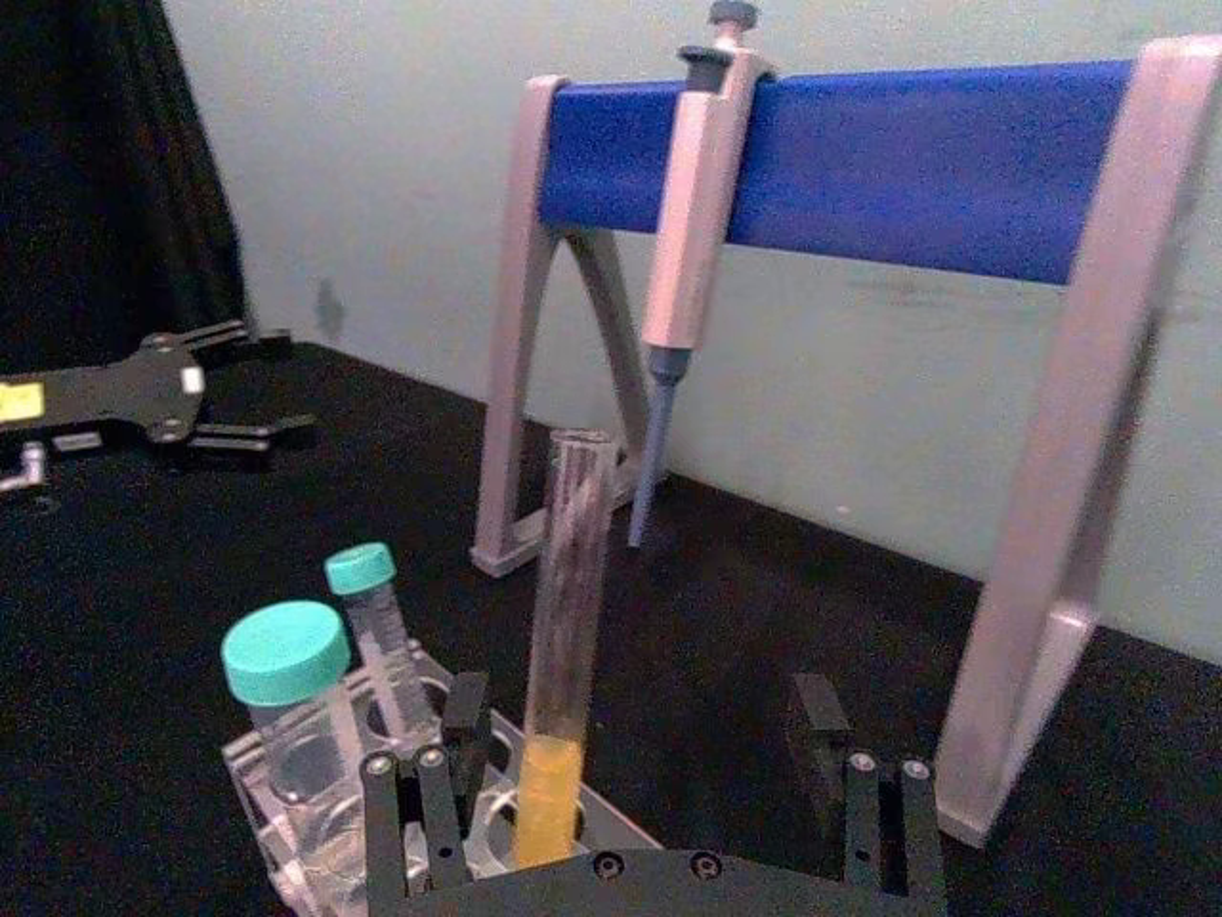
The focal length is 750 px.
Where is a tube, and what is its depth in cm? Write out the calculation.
Position in the image: (569, 612)
Endpoints: (532, 645), (594, 652)
Apparent size = √((594 − 532)² + (652 − 645)²) = 62 px
Physical size ≈ 1.8 cm
Distance = focal length × physical size / apparent size = 750 × 1.8 / 62 = 21.8 cm
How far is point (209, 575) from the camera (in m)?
0.471
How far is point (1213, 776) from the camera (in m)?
0.307
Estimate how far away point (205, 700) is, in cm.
37.2
